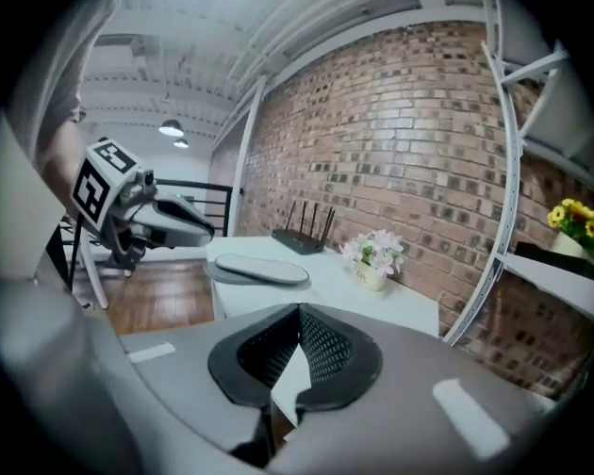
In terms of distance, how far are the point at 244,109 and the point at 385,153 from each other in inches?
113.06

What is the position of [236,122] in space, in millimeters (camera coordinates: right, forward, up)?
(-1335, 2417, 2475)

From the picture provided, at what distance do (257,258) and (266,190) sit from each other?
3.322 ft

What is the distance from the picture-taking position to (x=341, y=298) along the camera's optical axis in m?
0.374

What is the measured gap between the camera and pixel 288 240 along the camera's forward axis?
2.156 feet

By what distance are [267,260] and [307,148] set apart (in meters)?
0.841

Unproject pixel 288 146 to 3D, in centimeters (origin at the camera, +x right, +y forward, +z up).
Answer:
(-7.0, 106.1, 76.4)

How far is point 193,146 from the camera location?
146.52 inches

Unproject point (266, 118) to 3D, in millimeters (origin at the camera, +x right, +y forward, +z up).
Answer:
(-380, 1390, 1449)

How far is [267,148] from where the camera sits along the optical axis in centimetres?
134.1

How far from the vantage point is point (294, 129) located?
100.2cm

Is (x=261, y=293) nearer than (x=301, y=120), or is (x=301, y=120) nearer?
(x=261, y=293)

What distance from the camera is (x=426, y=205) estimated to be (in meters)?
0.421

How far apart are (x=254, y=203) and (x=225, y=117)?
12.055ft

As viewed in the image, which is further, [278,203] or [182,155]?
[182,155]

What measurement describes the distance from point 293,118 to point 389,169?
0.989m

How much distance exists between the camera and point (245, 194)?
1770 mm

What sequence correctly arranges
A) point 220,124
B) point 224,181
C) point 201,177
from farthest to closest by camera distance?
1. point 201,177
2. point 220,124
3. point 224,181

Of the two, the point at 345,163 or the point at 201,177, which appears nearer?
the point at 345,163

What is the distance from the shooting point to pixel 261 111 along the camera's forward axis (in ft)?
4.953

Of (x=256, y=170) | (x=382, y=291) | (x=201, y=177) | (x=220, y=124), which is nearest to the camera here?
(x=382, y=291)

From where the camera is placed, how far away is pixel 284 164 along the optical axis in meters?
1.114

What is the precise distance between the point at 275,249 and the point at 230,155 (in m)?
2.841
